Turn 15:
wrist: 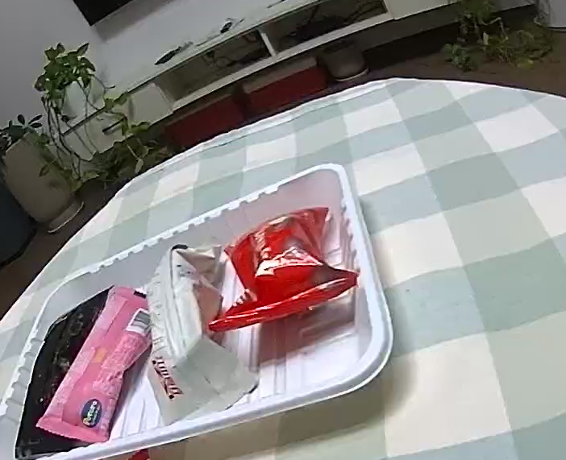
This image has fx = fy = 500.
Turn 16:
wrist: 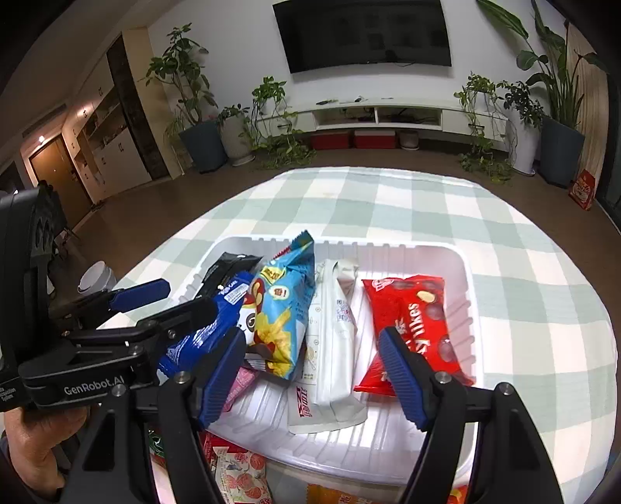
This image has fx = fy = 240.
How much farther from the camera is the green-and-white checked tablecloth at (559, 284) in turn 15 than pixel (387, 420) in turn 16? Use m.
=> 0.081
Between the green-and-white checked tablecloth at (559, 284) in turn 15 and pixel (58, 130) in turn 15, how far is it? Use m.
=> 2.335
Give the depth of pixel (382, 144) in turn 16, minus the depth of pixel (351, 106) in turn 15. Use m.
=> 1.187
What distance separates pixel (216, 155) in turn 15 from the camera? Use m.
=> 0.551
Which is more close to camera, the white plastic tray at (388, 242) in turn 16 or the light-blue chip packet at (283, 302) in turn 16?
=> light-blue chip packet
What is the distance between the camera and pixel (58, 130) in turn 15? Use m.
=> 2.159
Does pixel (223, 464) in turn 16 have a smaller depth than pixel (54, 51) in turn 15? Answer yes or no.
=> yes
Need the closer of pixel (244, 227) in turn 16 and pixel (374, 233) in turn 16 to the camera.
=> pixel (374, 233) in turn 16
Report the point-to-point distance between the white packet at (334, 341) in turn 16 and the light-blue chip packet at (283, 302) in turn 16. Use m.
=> 0.042
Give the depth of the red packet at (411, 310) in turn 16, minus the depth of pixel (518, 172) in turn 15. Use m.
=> -0.156
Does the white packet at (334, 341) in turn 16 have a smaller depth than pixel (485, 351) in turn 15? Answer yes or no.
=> yes
